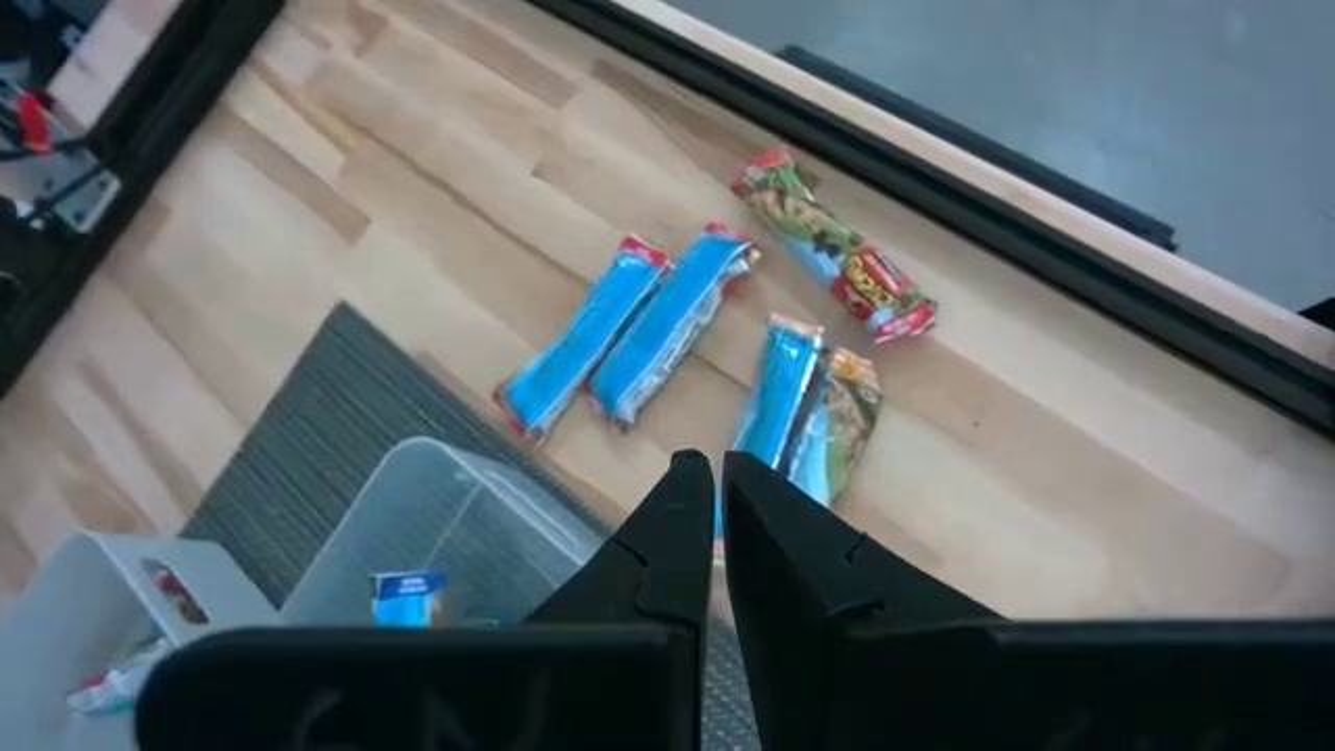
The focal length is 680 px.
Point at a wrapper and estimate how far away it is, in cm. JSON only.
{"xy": [845, 261], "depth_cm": 34.5}
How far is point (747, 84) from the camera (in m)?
0.39
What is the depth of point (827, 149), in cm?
37.2
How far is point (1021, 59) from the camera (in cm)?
119.7
